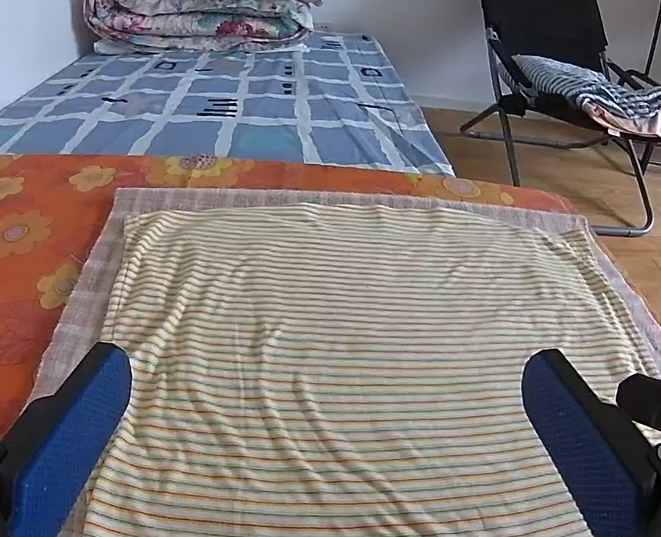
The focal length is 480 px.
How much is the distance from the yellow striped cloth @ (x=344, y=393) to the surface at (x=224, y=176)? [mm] About 394 mm.
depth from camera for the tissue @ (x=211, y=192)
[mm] No tissue in view.
